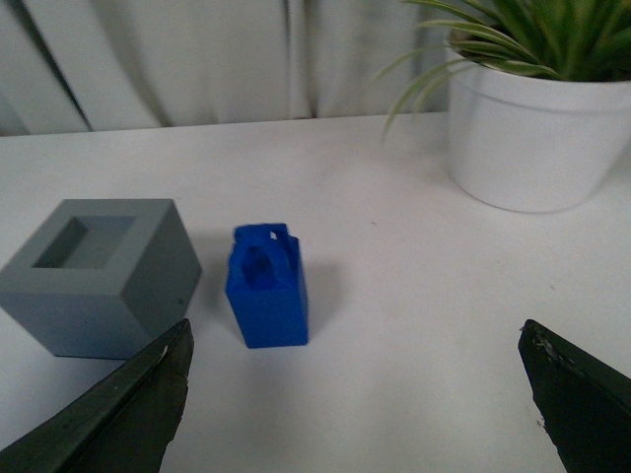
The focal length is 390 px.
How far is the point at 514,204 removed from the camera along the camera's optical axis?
373mm

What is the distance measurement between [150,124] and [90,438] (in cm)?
57.0

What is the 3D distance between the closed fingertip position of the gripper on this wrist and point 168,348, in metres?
0.04

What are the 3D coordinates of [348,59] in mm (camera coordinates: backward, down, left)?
(-484, -225, -40)

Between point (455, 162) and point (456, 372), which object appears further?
point (455, 162)

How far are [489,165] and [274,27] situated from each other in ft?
0.93

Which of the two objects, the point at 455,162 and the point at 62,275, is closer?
the point at 62,275

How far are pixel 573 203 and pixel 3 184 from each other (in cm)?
65.3

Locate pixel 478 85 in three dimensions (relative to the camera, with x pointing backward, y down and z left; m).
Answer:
(-0.316, -0.126, -0.132)

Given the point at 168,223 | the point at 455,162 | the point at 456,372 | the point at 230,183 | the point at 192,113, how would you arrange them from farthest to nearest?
the point at 192,113, the point at 230,183, the point at 455,162, the point at 168,223, the point at 456,372

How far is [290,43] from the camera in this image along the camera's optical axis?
1.493ft

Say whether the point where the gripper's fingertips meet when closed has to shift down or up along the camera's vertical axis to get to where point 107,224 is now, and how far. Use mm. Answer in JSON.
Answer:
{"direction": "up", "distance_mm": 35}

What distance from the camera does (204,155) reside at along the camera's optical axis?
0.50 meters

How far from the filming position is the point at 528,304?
0.980 ft

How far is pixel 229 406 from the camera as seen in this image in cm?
25.5

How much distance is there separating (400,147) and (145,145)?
343mm

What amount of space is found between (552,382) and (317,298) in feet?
0.78

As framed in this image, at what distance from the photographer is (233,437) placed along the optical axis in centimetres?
24.1

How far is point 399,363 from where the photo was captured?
0.27 m

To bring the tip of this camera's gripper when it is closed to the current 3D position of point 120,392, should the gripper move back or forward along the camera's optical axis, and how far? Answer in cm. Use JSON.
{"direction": "back", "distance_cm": 3.0}

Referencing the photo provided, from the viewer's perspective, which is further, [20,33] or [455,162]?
[20,33]

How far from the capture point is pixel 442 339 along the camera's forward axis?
281 mm

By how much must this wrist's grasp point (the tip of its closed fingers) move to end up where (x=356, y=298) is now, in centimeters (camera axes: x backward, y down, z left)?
(-21.5, 2.3, -2.5)

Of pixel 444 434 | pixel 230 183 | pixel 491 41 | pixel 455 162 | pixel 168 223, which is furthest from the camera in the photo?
pixel 230 183

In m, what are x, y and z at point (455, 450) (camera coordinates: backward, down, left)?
(-0.225, 0.121, -0.080)

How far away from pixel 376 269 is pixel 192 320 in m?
0.16

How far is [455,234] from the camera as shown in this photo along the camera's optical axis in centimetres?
36.2
